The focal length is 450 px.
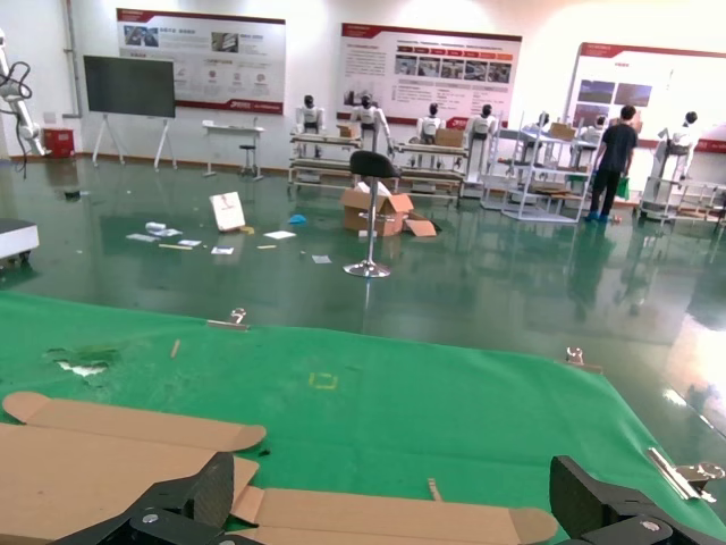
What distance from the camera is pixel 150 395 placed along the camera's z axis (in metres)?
0.56

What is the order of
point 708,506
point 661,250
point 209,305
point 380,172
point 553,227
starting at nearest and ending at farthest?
point 708,506, point 209,305, point 380,172, point 661,250, point 553,227

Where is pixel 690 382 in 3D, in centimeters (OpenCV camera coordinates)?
(132.1, 43.3, 178.6)

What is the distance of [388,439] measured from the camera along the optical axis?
520 mm

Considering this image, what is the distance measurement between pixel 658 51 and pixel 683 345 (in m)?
2.89

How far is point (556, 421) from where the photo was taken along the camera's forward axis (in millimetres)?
576

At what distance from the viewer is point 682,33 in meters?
3.62

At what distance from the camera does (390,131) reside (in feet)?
14.00

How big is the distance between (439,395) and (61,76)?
516.7 cm

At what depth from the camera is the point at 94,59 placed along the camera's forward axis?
4211 millimetres

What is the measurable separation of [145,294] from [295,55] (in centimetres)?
284.2

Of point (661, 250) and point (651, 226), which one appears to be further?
point (651, 226)

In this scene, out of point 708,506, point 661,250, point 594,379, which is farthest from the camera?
point 661,250

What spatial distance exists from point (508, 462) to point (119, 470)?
40.4cm

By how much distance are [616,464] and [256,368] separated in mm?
475

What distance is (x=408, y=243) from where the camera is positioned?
11.116ft

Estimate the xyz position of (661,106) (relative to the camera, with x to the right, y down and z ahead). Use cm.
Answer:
(256.4, -146.4, 380.0)

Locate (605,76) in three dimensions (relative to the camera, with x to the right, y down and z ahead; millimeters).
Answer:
(2068, -1714, 3794)

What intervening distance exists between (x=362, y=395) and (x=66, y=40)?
5.20 meters

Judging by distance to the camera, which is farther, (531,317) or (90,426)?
(531,317)

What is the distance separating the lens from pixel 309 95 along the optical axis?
165.90 inches

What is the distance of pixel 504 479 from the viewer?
47.2 centimetres

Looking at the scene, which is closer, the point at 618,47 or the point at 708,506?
the point at 708,506
